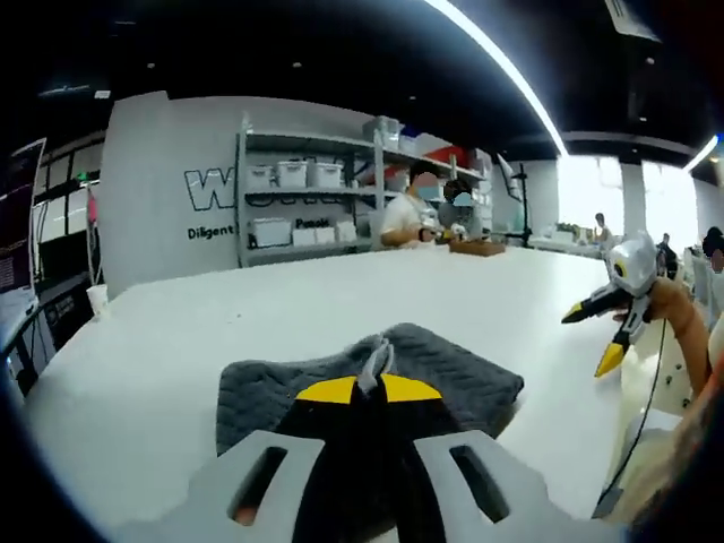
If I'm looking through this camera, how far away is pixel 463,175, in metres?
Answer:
The camera is 3.921 m from pixel 463,175.
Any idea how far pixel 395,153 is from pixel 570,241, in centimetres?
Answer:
Approximately 275.7 cm.
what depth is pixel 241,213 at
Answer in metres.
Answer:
1.830 m or so.
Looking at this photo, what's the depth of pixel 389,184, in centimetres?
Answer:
It's 316.8 cm away.
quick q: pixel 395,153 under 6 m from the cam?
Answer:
yes
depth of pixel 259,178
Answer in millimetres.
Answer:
That's 2009 mm.
